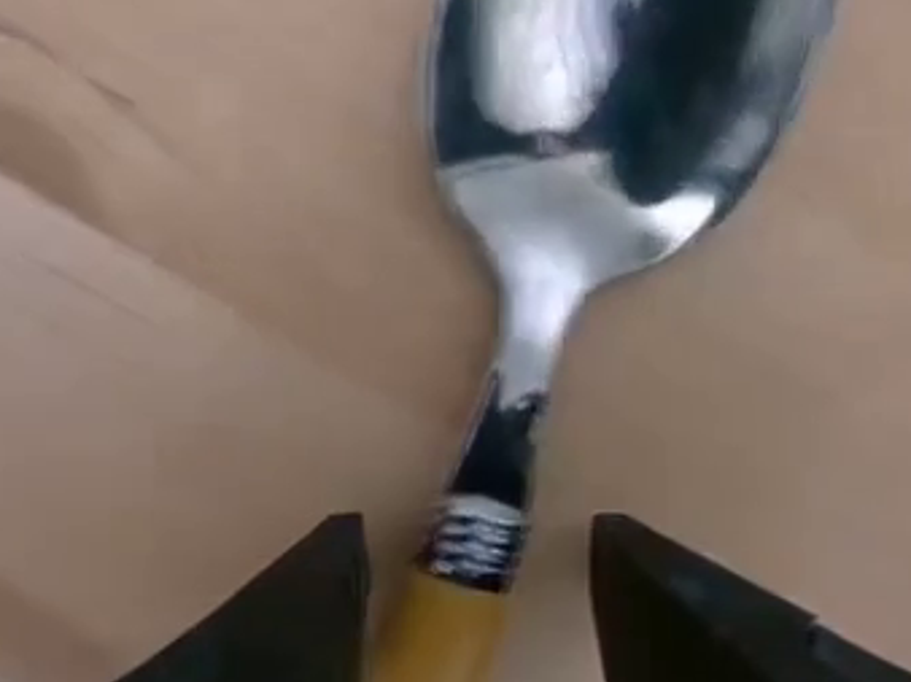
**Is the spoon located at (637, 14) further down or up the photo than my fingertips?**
Up

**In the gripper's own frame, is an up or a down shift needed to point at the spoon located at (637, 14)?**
up

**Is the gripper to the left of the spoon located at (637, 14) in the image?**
Yes

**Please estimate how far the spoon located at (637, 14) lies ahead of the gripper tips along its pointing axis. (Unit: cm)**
1

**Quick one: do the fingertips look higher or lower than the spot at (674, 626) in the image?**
Higher

